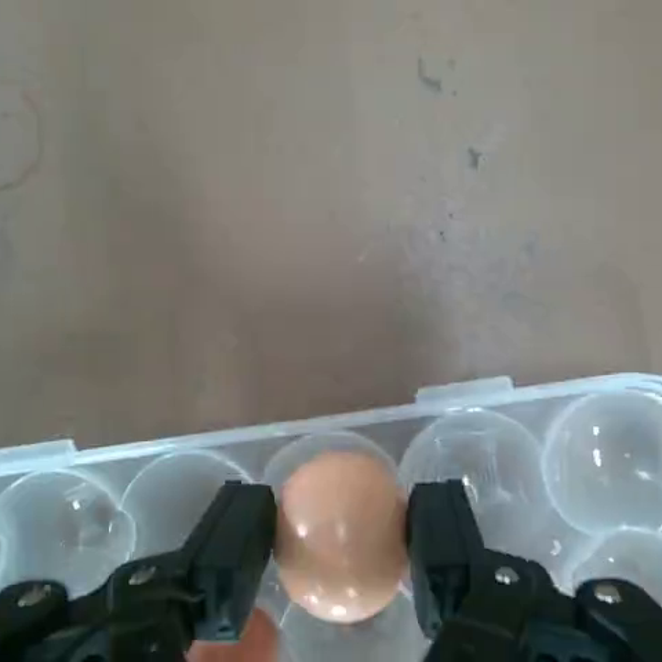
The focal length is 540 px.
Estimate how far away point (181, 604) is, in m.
0.093
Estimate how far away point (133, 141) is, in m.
0.205
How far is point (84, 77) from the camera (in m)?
0.205
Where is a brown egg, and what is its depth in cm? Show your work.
Position in the image: (341, 552)
Edge pixels: (340, 453), (340, 621)
Size in the image = 621 - 453 = 168 px
Actual size ≈ 3.9 cm
Depth = focal length × actual size / size in the image = 540 × 3.9 / 168 = 12.5 cm
